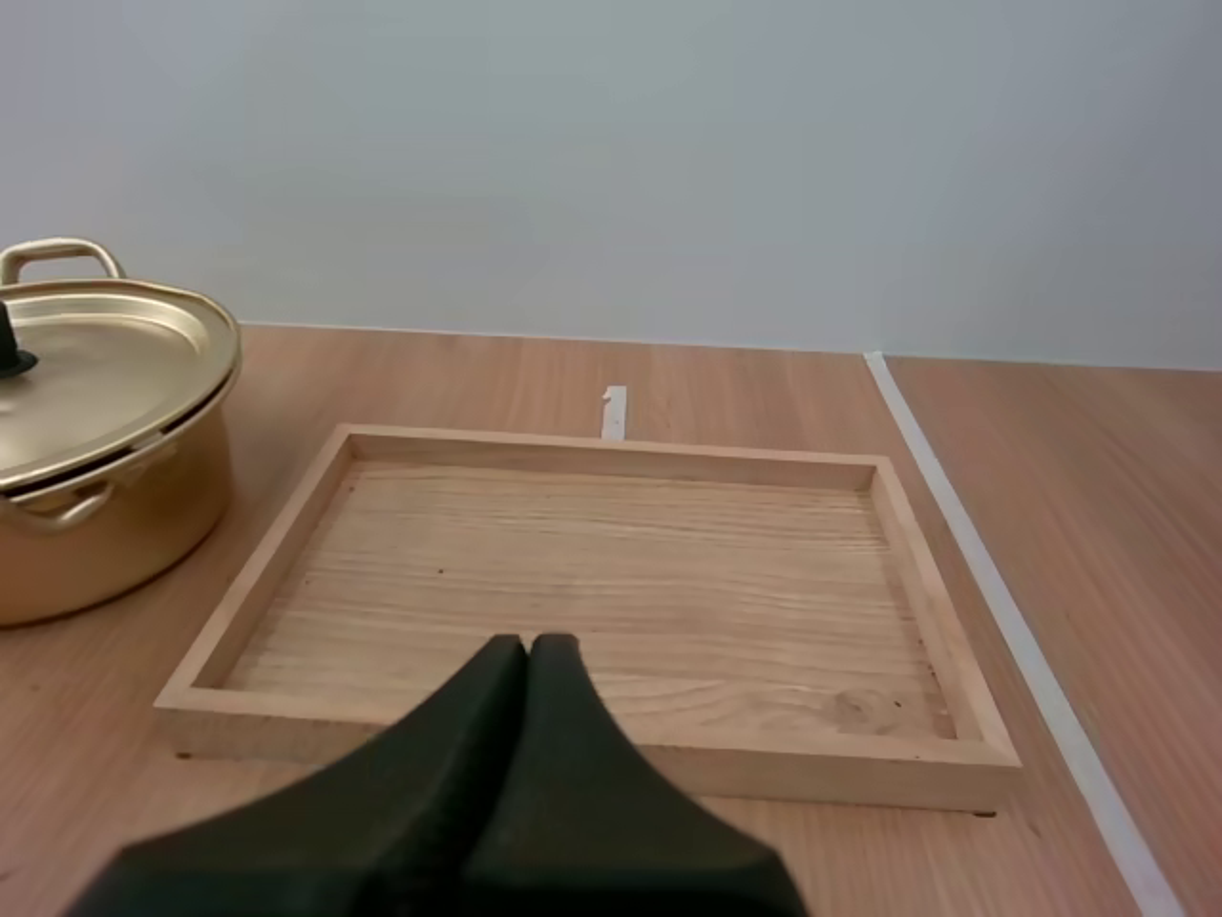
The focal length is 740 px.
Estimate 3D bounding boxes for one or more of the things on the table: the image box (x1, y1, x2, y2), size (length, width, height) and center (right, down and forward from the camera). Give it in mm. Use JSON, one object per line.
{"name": "wooden tray", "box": [157, 426, 1020, 810], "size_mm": [255, 156, 24], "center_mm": [-5, 49, 286]}

